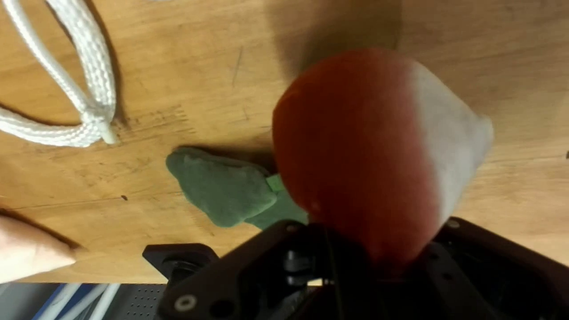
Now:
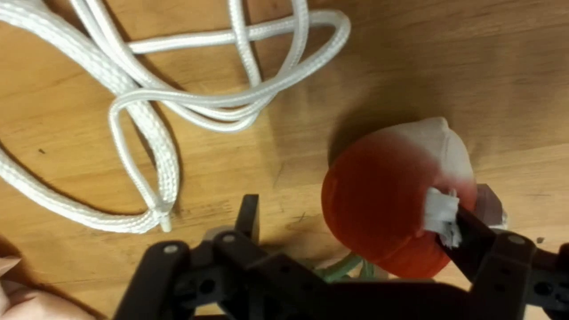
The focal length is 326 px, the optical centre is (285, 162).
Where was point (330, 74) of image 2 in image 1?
out of view
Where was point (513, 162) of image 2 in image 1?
[552, 39]
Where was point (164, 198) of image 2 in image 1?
[97, 99]
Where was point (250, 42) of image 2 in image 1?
out of view
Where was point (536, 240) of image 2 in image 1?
[563, 155]
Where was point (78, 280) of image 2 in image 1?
[39, 205]
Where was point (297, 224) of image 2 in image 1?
[266, 136]
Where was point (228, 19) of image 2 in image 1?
out of view
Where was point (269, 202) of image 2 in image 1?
[229, 107]
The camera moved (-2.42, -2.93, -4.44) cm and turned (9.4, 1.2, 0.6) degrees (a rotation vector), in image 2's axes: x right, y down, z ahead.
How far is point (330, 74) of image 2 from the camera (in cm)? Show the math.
In image 1: out of view, so can't triangulate
Depth ≈ 17.3 cm
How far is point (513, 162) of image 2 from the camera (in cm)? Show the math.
In image 1: (552, 39)
Lens distortion: small
Without the rotation = (552, 39) rotated by (-9.4, -1.2, -0.6) degrees = (528, 96)
Disparity in y = 96 − 162 = -66 px
Pixels from centre = 96 − 162 = -66 px
Depth = (focal length × move down − pixels from centre × move ahead) ÷ disparity = (326 × (-2.93) − (-66) × (-4.44)) ÷ (-66) = (-955.18 − 293.04) ÷ (-66) = -1248.22 ÷ (-66) = 18.9 cm
